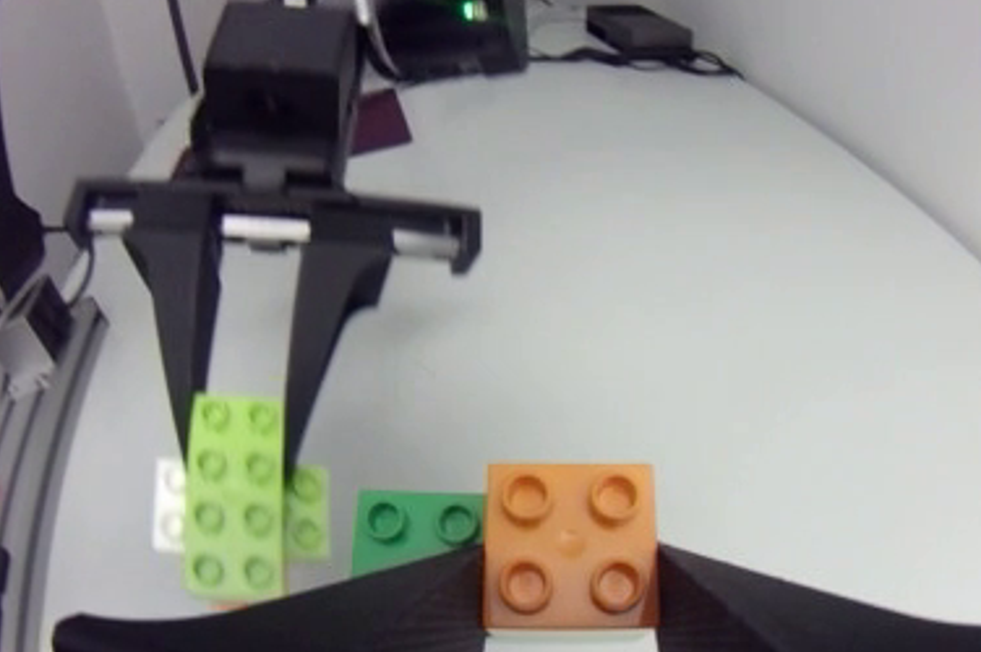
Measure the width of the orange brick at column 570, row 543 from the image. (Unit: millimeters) about 32 millimeters
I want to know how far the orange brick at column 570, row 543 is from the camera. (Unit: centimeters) about 10.9 centimeters
